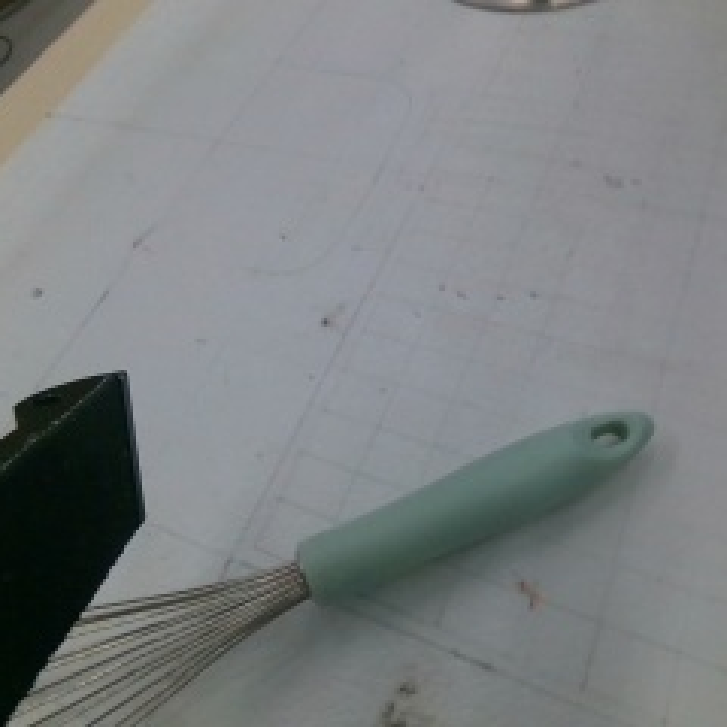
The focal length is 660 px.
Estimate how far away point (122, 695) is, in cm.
22.0
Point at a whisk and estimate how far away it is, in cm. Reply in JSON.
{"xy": [143, 643], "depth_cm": 22.8}
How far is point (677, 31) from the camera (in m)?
0.35
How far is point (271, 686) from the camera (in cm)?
21.4
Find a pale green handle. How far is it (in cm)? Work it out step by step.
Pixel: (522, 480)
Edge pixels: (308, 579), (650, 423)
Apparent size = sqrt((650 - 308)**2 + (579 - 423)**2) = 376 px
Actual size ~ 12.5 cm
Depth = focal length * actual size / apparent size = 660 * 12.5 / 376 = 21.9 cm
